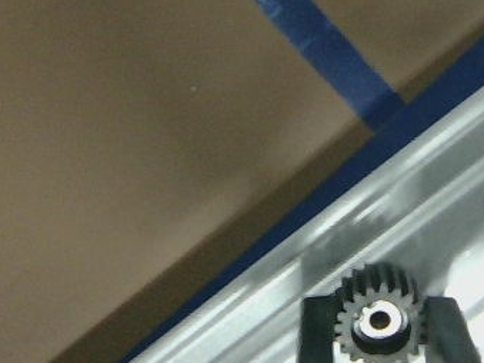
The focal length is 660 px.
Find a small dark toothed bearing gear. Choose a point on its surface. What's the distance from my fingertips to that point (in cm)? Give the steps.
Where the fingertips would meet: pixel (378, 339), depth ≈ 16.0 cm
Small dark toothed bearing gear: pixel (379, 320), depth ≈ 14.5 cm
Forward = object depth - fingertip depth = 14.5 - 16.0 = -1.5 cm
Right of the fingertips ≈ -0.1 cm
Down from the fingertips ≈ -1.0 cm
Distance = √(forward² + right² + down²) = √((-1.5)² + (-0.1)² + (-1.0)²) = 1.8 cm
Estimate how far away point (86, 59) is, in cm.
15.3
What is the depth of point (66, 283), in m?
0.163
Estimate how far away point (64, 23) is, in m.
0.152
